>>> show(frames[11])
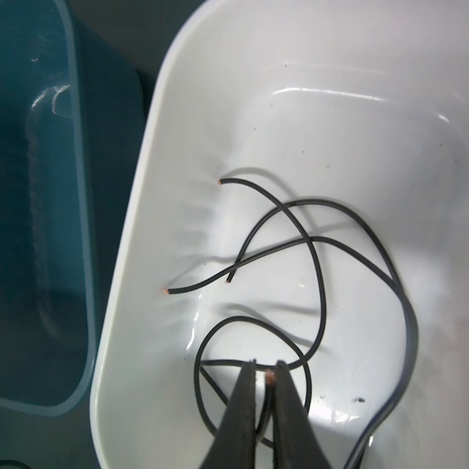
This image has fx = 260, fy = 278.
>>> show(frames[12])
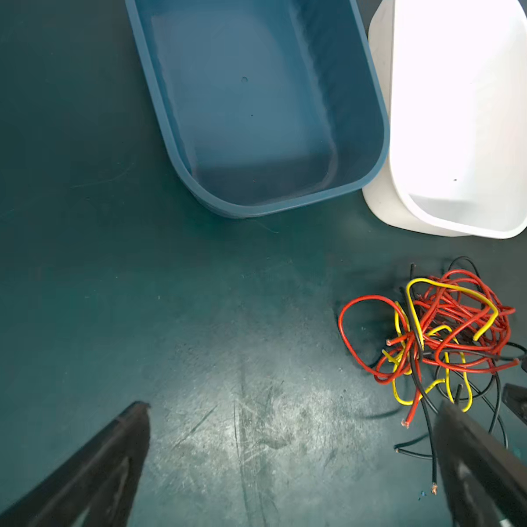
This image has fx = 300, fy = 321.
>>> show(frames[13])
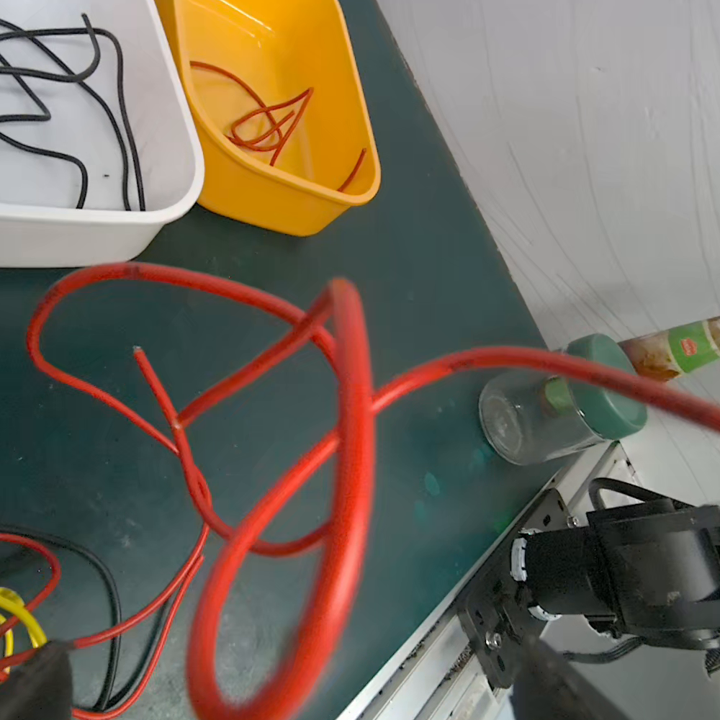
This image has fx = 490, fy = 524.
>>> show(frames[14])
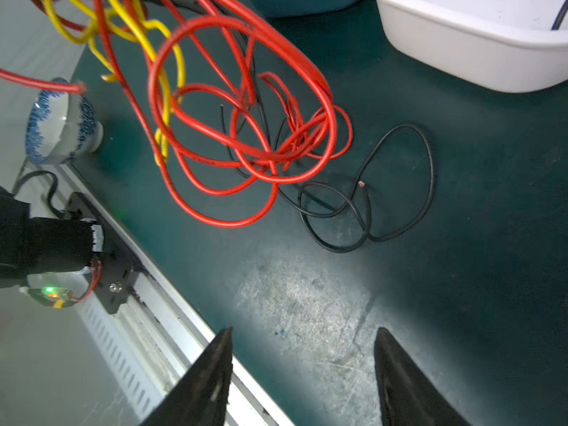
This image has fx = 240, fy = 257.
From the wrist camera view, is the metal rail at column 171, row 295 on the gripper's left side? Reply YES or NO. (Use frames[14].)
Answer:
YES
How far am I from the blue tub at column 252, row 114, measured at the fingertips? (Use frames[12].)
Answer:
About 0.237 m
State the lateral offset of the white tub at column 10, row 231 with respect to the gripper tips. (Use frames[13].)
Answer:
Left 0.121 m
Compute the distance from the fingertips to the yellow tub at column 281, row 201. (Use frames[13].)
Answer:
About 0.298 m
